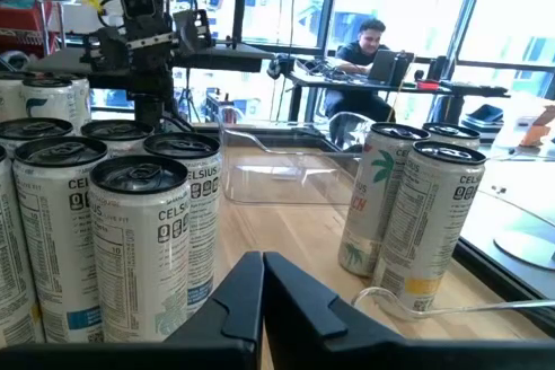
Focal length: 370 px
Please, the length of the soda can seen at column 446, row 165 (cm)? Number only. 14
